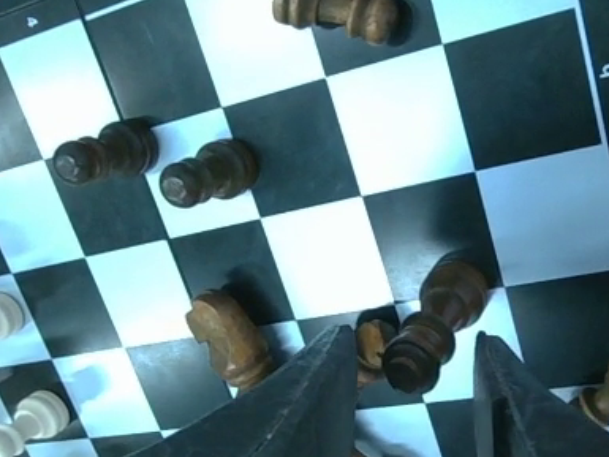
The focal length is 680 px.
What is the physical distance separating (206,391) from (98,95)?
9.5 centimetres

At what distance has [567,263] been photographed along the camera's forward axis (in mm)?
163

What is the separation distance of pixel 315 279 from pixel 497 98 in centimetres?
7.2

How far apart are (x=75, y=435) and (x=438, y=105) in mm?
179

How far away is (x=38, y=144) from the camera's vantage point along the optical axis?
22.2 centimetres

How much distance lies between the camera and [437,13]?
159 millimetres

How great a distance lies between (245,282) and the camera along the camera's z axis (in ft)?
0.675

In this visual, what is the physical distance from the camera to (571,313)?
0.545ft

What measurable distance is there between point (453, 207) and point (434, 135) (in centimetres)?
1.9

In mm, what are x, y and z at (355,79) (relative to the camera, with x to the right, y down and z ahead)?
(13, -37, 173)

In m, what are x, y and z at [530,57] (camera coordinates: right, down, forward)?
(0.052, -0.040, 0.153)

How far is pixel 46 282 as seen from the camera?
23.8 cm

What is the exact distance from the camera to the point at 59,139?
8.58 inches

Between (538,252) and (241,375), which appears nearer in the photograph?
(538,252)

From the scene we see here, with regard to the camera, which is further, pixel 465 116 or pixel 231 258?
pixel 231 258

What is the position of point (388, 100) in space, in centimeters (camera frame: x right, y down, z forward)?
(2.1, -3.2, 17.0)

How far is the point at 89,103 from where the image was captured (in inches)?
8.24

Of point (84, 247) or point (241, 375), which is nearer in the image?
point (241, 375)

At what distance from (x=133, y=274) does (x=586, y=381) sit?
0.456 ft

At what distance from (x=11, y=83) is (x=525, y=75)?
0.149 m

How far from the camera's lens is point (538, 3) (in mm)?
149

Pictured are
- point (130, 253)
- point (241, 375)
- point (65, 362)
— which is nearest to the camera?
point (241, 375)

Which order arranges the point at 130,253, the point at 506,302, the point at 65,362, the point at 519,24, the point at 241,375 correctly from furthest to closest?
1. the point at 65,362
2. the point at 130,253
3. the point at 241,375
4. the point at 506,302
5. the point at 519,24
